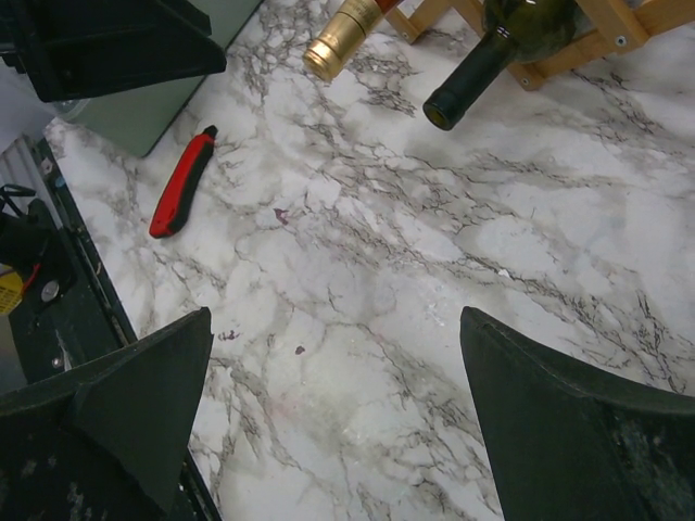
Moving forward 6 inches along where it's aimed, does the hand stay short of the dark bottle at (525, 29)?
yes

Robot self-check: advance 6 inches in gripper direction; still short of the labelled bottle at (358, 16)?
yes

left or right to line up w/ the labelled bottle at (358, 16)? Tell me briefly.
Right, I think.

